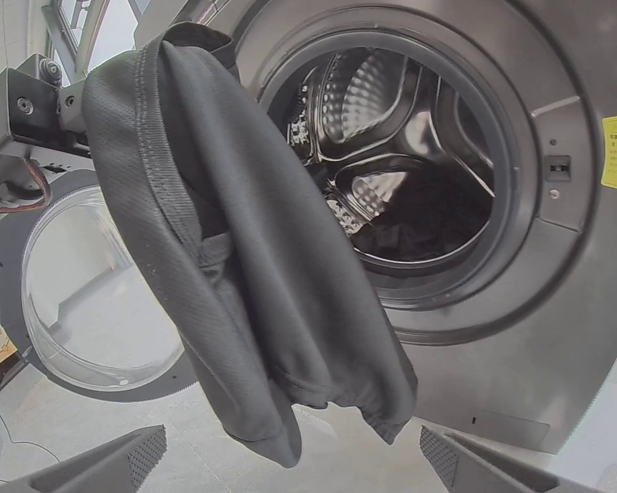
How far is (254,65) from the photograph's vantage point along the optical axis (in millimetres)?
293

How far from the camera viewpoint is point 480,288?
0.269 m

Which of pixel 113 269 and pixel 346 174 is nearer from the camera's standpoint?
pixel 113 269

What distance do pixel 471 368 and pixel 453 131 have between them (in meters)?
0.393

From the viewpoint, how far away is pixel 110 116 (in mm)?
97

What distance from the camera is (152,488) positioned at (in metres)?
0.443

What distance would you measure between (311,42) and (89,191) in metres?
0.335

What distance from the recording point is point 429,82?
0.432m

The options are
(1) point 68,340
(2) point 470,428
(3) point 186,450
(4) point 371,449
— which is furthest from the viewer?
(3) point 186,450

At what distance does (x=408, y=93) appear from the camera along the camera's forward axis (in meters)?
0.464

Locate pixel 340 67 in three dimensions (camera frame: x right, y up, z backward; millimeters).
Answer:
(72, 379, -530)

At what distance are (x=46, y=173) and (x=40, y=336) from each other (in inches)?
11.68

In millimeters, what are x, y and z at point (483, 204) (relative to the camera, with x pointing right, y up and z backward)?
(332, 88, -477)

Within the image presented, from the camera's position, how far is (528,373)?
0.868 ft

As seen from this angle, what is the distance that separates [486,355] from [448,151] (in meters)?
0.360

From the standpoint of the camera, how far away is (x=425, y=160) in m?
0.514

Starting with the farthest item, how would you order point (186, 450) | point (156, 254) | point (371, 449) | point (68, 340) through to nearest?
1. point (186, 450)
2. point (371, 449)
3. point (68, 340)
4. point (156, 254)

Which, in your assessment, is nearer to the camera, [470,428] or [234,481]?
[470,428]

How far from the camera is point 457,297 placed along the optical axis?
0.964 feet

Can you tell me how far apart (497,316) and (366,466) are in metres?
0.376

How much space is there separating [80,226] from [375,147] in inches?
21.76

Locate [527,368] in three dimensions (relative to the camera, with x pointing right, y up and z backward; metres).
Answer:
(0.277, -0.139, -0.263)

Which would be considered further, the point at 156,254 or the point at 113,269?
the point at 113,269
